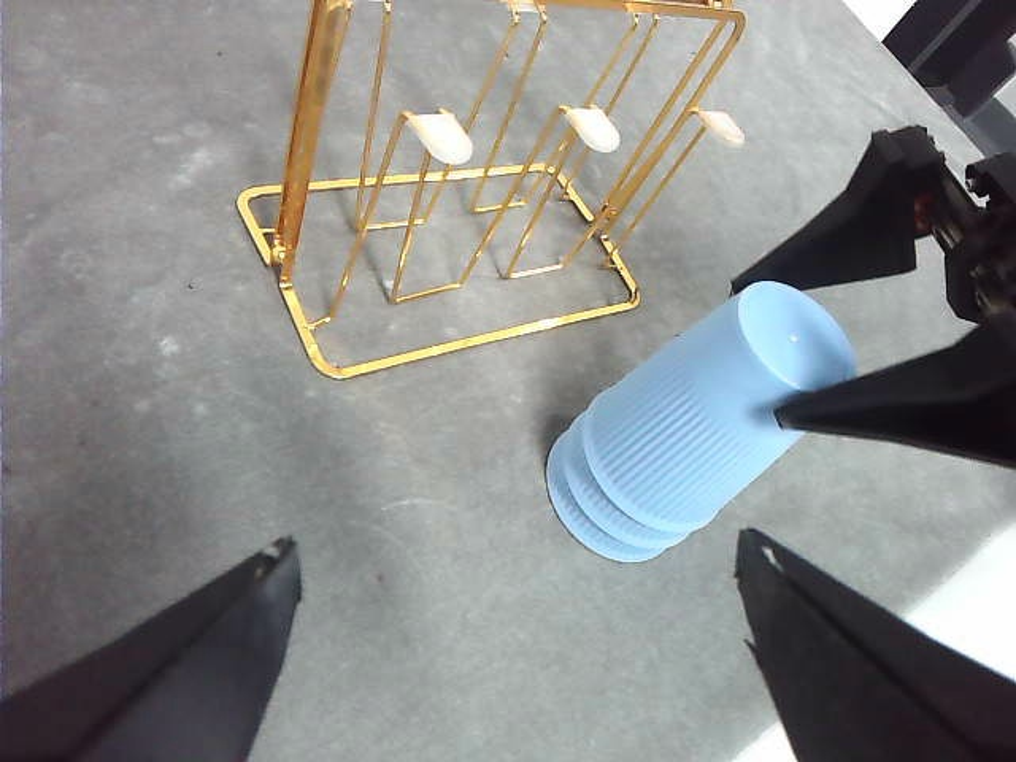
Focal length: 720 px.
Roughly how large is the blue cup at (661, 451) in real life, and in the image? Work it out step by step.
Physical size ≈ 16.1 cm
Opposite edges: (573, 532), (819, 306)
Size in the image = sqrt((819 - 573)^2 + (532 - 306)^2) = 334 px
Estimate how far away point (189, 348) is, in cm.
35.0
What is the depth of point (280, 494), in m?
0.330
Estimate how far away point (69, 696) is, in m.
0.077
